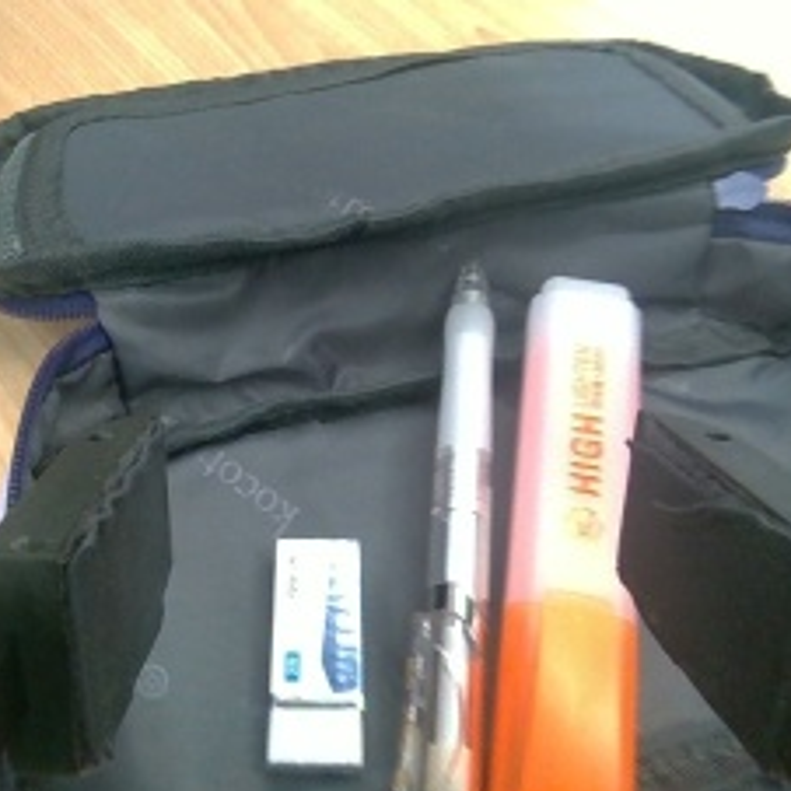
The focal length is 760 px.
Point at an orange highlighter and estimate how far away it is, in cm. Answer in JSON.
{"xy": [561, 747], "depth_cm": 12.7}
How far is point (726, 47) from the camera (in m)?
0.278
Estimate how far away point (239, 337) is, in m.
0.182
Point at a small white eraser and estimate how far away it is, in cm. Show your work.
Pixel: (313, 733)
Edges: (315, 540), (315, 768)
Apparent size = 768 - 540 = 228 px
Real size ~ 4.2 cm
Distance from the camera = focal length * real size / apparent size = 760 * 4.2 / 228 = 14.0 cm
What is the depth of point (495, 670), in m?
0.152
